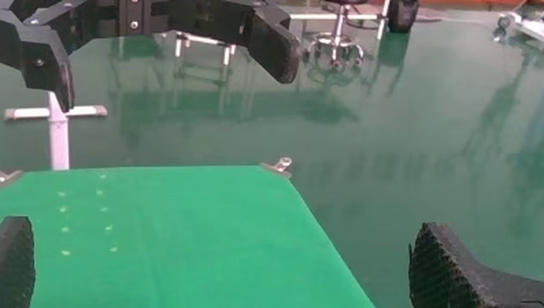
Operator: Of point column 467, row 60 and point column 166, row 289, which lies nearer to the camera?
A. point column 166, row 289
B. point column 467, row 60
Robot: A
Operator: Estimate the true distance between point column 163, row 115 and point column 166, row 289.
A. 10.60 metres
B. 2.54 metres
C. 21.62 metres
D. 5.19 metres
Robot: B
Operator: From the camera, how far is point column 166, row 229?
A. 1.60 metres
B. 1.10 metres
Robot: B
